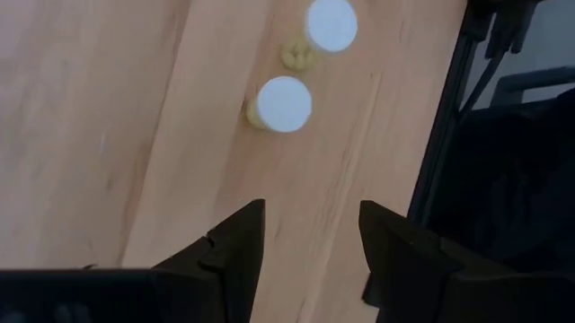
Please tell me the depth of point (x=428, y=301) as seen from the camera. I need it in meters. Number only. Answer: 0.063
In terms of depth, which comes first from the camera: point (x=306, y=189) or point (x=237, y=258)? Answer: point (x=237, y=258)
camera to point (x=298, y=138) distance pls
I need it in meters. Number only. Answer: 0.208
